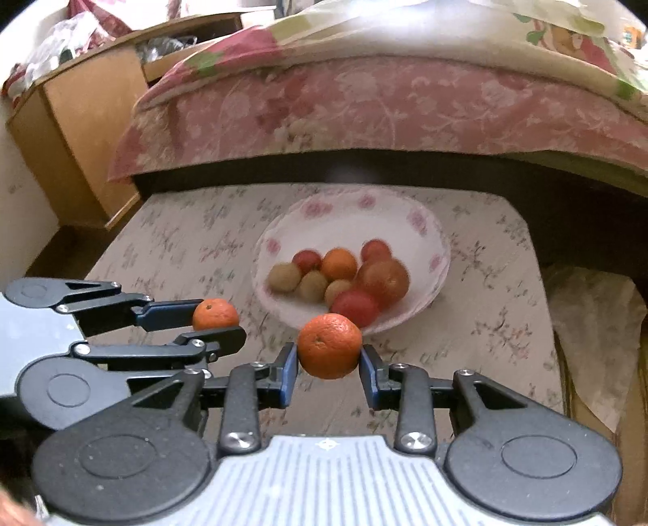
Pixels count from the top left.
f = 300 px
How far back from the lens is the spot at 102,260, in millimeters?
380 millimeters

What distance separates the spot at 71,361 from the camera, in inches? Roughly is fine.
4 inches

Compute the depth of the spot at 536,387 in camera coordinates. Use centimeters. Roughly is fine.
19 centimeters

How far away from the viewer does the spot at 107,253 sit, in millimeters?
388 millimeters

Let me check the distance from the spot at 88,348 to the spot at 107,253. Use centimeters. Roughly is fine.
39 centimeters

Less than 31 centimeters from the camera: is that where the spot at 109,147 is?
nope

